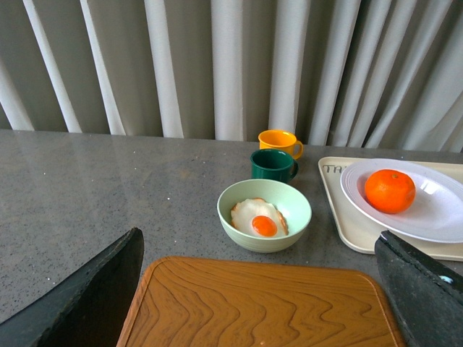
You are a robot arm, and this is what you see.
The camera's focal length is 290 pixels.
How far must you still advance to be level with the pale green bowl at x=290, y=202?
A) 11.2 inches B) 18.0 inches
A
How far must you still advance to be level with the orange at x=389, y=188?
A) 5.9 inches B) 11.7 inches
B
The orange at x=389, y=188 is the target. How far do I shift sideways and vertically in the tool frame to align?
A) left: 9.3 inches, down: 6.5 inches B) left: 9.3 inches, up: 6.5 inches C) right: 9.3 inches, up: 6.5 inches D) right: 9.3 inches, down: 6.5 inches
D
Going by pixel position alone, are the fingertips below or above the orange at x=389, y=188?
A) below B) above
A
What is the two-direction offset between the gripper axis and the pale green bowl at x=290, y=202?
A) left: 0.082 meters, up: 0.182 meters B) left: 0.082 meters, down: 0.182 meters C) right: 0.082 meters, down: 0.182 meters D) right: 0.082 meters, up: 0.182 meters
C
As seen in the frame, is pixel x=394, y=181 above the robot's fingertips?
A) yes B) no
A
